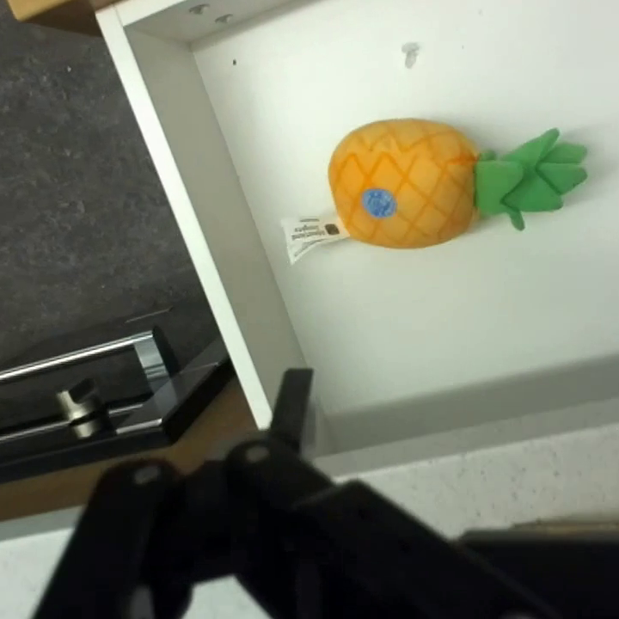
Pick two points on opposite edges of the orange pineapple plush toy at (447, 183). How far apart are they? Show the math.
Actual size ≈ 16.1 cm
Edges: (330, 183), (579, 183)
Size in pixels = 579 - 330 = 249 px
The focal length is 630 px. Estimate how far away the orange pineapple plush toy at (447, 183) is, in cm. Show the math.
Distance = focal length · actual size / size in pixels = 630 · 16.1 / 249 = 40.7 cm
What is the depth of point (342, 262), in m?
0.47
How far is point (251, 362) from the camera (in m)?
0.41
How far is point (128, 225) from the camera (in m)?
1.25
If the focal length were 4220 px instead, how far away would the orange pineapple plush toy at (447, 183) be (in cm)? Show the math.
Distance = focal length · actual size / size in pixels = 4220 · 16.1 / 249 = 272.9 cm
